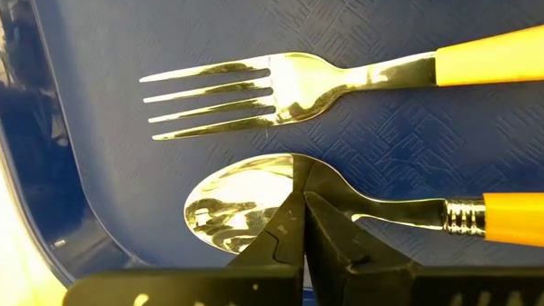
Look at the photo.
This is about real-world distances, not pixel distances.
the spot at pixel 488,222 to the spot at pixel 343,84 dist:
59 mm.
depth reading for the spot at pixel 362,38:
93 mm.
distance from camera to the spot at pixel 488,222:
82 mm.
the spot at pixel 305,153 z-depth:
109 mm.
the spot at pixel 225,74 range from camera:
113 mm.
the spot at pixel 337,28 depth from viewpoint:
95 mm.
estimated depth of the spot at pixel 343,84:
97 mm.
